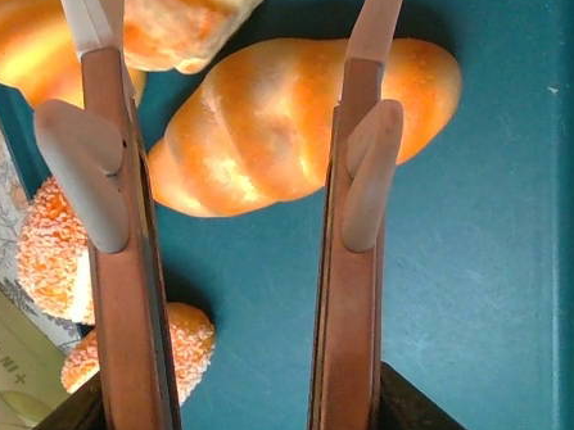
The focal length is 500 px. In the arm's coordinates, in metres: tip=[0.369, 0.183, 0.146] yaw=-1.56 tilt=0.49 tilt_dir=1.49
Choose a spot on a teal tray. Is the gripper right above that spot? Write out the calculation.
Teal tray: at (486, 329)
Spot straight below the gripper: (243, 388)
Gap right in the image ≈ 0.043 m
Gap up in the image ≈ -0.058 m, after correcting for the viewing angle (in raw pixels, the point is above the landing spot)
Image right, in the arm's axes = (cos(yaw), sin(yaw)) = (cos(-1.56), sin(-1.56)) = (0.011, -1.000)
Image up, in the arm's axes = (-sin(yaw), cos(yaw)) = (1.000, 0.011)
Move = gap right × image right + gap up × image up = 0.043 × (0.011, -1.000) + (-0.058) × (1.000, 0.011) = (-0.058, -0.044) m
New position = tip + move = (0.369, 0.183) + (-0.058, -0.044) = (0.311, 0.139) m
Length of the move = √((-0.058)² + (-0.044)²) = 0.073 m
Lined up (within 0.02 m)? 0.073 ≥ 0.02, so no
